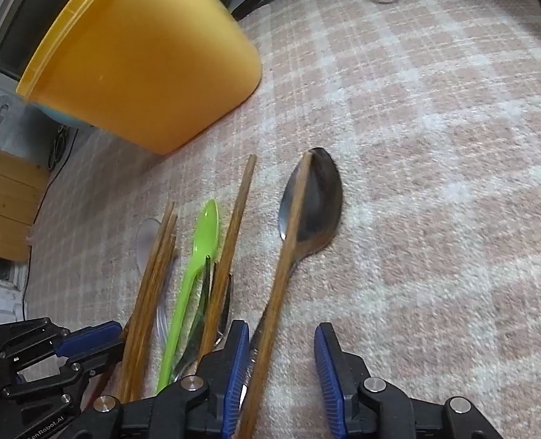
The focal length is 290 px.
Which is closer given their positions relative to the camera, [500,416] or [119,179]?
[500,416]

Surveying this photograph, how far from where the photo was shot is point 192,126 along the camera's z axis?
211mm

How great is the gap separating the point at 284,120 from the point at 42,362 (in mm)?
473

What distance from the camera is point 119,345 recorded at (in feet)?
0.573

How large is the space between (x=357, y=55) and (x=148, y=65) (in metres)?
0.133

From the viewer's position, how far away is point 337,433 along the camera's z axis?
6.1 centimetres

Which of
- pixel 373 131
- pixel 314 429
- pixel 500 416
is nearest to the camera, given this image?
pixel 500 416

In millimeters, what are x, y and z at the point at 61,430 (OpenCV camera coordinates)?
(-126, 118, 102)

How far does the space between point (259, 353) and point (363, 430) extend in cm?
7.9

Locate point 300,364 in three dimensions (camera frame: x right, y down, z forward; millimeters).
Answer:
(14, 67, 122)

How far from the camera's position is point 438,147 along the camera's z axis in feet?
0.396

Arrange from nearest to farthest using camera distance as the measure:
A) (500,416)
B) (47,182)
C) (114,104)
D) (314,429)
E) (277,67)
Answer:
(500,416), (314,429), (114,104), (277,67), (47,182)

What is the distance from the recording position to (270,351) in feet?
0.426

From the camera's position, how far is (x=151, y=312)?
0.179 metres

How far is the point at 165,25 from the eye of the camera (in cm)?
13.3

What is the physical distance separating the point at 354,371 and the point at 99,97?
207 mm

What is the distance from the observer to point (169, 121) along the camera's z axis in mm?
201

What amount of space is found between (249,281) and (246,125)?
0.108 meters

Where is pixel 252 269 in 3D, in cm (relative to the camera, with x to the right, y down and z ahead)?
(-1.0, 2.7, 15.3)

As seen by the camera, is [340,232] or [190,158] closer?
[340,232]

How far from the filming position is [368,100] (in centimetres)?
15.0

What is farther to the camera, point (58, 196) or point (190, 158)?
point (58, 196)

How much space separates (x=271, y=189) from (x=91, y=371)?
16.9cm
